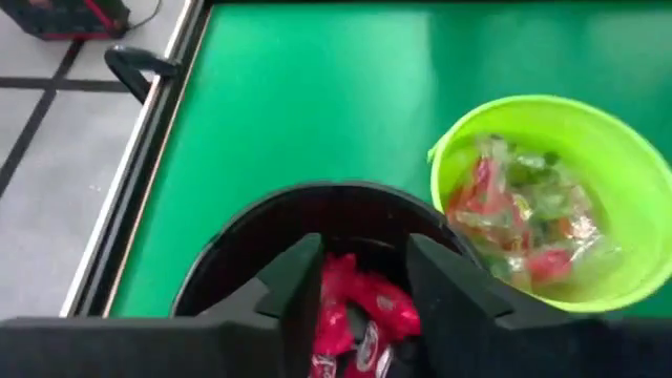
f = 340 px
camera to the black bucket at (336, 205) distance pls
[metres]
0.221 m
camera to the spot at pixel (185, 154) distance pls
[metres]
0.384 m
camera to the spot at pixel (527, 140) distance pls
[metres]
0.266 m
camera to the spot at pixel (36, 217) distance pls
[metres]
1.372 m
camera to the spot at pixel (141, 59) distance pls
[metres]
0.401 m
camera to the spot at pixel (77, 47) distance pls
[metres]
1.747 m
